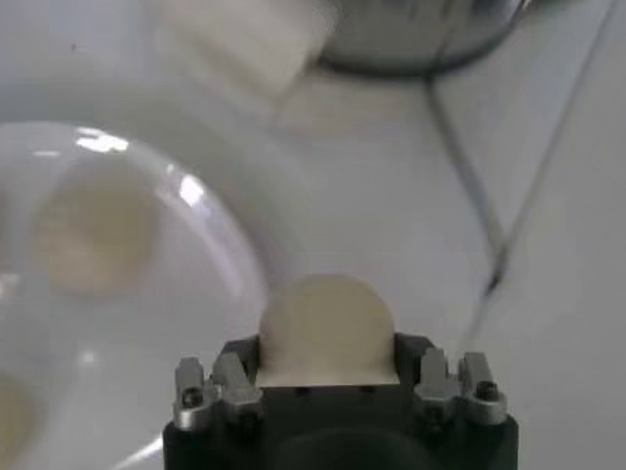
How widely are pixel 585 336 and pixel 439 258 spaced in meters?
0.206

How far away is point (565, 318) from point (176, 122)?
0.441 m

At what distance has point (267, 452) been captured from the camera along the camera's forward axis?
0.135 metres

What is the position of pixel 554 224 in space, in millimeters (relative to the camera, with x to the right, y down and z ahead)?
(260, -12, 483)

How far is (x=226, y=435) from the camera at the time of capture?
0.145 metres

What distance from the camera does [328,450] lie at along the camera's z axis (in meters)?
0.130

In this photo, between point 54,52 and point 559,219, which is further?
point 559,219

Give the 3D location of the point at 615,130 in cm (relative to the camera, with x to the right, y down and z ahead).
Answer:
(35.1, -12.0, 52.1)

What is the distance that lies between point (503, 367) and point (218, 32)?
0.415m

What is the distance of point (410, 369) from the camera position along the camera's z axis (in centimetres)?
21.0

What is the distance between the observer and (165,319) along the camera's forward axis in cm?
35.9

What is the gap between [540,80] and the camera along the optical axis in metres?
0.493

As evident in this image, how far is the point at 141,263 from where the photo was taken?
35.5 cm

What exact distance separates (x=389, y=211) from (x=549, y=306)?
8.35 inches

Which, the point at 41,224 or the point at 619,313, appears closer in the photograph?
the point at 41,224

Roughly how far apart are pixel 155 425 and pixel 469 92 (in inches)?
16.77

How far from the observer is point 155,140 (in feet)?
1.207

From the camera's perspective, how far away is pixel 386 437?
13.5cm

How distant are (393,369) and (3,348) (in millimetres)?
285

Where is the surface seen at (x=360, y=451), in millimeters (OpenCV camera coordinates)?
(14, 64, 130)

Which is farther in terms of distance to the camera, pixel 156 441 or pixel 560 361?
pixel 560 361
